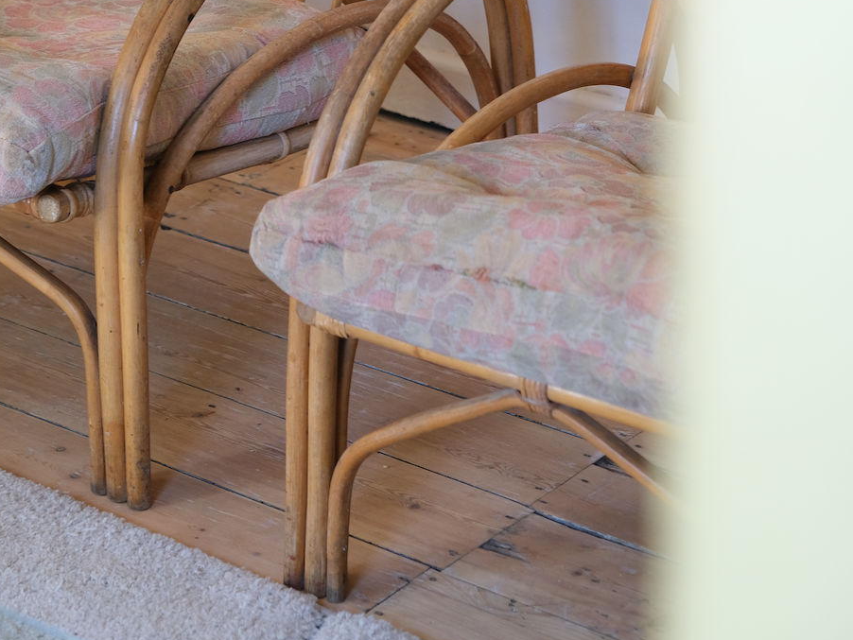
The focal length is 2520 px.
Estimate how far from the lens the rattan chair leg at x=297, y=450 is.
2.30 meters.
For this image, determine the depth of the spot at x=530, y=310.
2.05 meters.
Who's farther from the camera here, the spot at x=212, y=483 or the rattan chair at x=480, y=244?
The spot at x=212, y=483.
Give me the difference in range between the spot at x=28, y=335 and the pink floral cushion at x=502, y=254, the first being farther.
0.71 meters.
Checking: how far is the spot at x=247, y=327 from my camera right now?
2.81 meters.
distance from the rattan chair at x=480, y=244 to the rattan chair leg at x=297, y=450?
0.33 meters.
